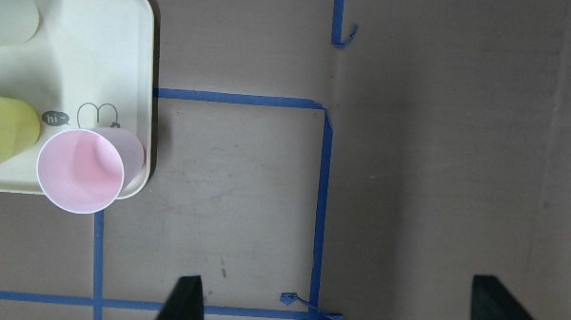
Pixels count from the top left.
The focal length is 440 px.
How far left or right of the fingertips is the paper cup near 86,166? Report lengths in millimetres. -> Left by 237 mm
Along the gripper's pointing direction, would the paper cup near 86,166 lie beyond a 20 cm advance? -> Yes
